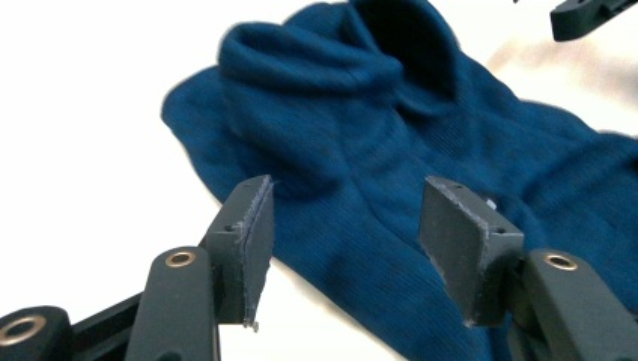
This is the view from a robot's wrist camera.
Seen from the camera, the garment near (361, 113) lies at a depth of 19 centimetres.
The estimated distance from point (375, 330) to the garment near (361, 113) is 12 centimetres.
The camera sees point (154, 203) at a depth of 19 centimetres.
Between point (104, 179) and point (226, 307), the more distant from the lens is point (104, 179).
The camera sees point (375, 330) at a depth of 15 centimetres.
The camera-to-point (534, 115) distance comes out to 22 centimetres.
